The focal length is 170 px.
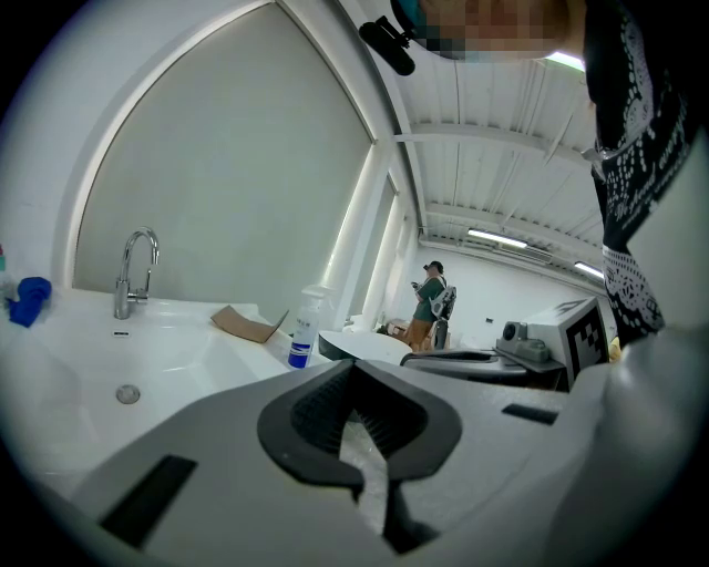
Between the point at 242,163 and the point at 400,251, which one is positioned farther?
the point at 400,251

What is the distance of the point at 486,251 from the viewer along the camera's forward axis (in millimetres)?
3552

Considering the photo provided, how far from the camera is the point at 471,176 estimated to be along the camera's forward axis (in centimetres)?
198.8

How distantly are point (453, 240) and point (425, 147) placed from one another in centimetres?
281.2

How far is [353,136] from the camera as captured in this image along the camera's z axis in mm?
1296

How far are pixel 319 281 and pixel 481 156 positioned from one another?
2556 mm

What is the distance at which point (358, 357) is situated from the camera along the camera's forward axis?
85.7 centimetres

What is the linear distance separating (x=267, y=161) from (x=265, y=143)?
100 mm

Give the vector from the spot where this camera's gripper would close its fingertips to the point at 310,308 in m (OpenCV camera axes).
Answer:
(-0.120, 0.019, 0.317)

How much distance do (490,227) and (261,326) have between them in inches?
162.10

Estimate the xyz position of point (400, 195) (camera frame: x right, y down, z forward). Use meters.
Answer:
(0.808, -1.467, 2.615)

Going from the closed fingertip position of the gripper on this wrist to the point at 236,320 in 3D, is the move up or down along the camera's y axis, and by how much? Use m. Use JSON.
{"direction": "down", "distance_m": 0.095}

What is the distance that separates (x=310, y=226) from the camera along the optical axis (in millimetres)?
1193

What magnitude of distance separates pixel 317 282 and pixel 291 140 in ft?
3.580

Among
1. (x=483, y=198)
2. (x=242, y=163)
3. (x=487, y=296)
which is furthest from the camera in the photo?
(x=487, y=296)

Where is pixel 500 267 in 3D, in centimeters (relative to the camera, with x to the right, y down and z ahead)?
(380.4, -34.8, 348.5)

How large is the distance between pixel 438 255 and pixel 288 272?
414.0 centimetres

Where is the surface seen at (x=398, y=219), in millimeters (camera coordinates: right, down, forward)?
(766, -1042, 2691)

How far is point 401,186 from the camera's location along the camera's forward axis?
7.932ft

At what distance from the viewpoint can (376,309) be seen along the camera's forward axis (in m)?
2.596

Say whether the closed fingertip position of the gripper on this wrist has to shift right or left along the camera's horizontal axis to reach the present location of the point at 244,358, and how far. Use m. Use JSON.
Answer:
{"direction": "left", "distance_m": 0.313}

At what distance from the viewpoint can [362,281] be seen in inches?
91.17

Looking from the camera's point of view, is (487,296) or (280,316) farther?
(487,296)

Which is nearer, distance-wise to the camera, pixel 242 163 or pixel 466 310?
pixel 242 163

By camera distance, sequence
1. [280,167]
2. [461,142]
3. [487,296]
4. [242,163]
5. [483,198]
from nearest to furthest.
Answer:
[242,163] → [280,167] → [461,142] → [483,198] → [487,296]

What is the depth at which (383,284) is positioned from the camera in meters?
2.645

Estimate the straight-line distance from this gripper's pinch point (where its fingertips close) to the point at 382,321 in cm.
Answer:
330.0
